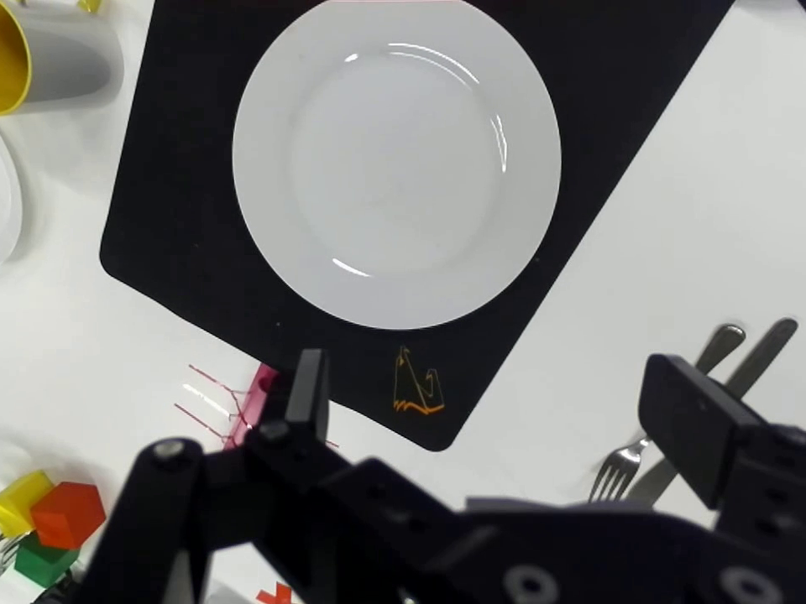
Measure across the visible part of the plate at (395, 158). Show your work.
Actual span ≈ 24.1 cm
Edge pixels: (232, 164), (560, 164)
Span in the image = 560 - 232 = 328 px
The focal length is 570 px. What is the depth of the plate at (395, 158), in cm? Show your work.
Depth = focal length * actual span / span in the image = 570 * 24.1 / 328 = 41.9 cm
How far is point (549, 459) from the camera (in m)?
0.488
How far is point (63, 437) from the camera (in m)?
0.653
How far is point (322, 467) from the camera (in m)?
0.104
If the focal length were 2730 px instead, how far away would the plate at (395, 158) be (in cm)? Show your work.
Depth = focal length * actual span / span in the image = 2730 * 24.1 / 328 = 200.6 cm
